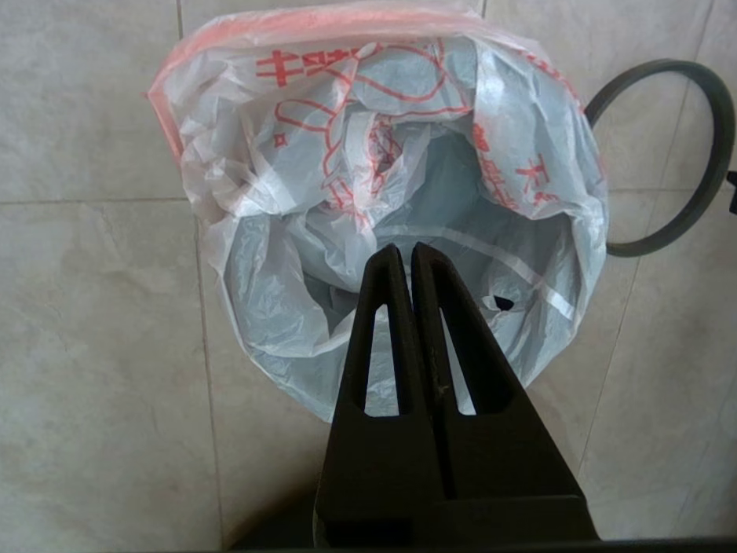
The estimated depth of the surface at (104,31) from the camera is 45.7 cm.
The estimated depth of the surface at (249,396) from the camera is 63.9 cm.
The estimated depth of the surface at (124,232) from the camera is 52.5 cm.
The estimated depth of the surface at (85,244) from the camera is 51.9 cm.
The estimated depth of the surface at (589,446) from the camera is 87.4 cm.
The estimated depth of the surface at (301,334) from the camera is 31.7 cm.
